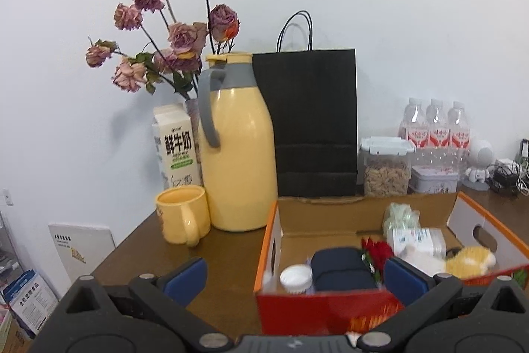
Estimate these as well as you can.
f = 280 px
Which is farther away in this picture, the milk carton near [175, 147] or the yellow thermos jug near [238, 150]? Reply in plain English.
As for the milk carton near [175, 147] and the yellow thermos jug near [238, 150], the farther away is the milk carton.
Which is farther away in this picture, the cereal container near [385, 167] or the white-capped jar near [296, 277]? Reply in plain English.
As for the cereal container near [385, 167] and the white-capped jar near [296, 277], the farther away is the cereal container.
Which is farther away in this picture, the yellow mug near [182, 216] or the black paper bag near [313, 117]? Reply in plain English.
As for the yellow mug near [182, 216] and the black paper bag near [313, 117], the farther away is the black paper bag.
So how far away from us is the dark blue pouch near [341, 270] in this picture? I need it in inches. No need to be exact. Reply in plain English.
The depth of the dark blue pouch near [341, 270] is 13in.
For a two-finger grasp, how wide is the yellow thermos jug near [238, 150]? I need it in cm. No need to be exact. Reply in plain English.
Width-wise, the yellow thermos jug near [238, 150] comes in at 13cm.
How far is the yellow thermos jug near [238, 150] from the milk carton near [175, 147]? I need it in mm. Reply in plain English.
The estimated distance from the milk carton near [175, 147] to the yellow thermos jug near [238, 150] is 178mm.
